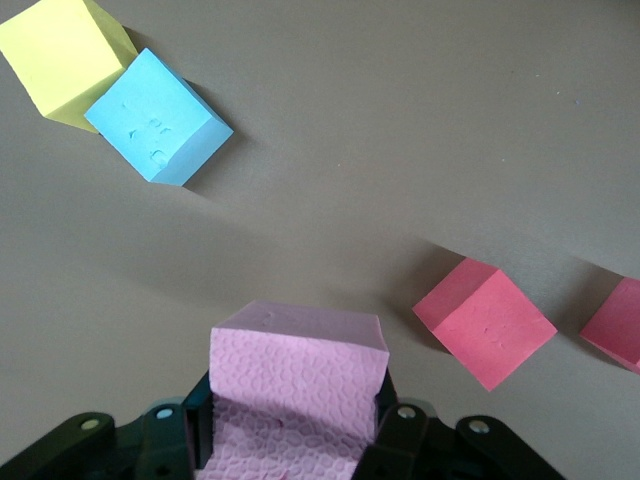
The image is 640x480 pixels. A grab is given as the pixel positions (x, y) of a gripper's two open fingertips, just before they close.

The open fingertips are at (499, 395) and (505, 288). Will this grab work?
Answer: No

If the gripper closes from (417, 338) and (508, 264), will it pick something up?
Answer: Yes

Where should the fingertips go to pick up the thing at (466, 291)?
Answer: [[446, 366], [508, 264]]

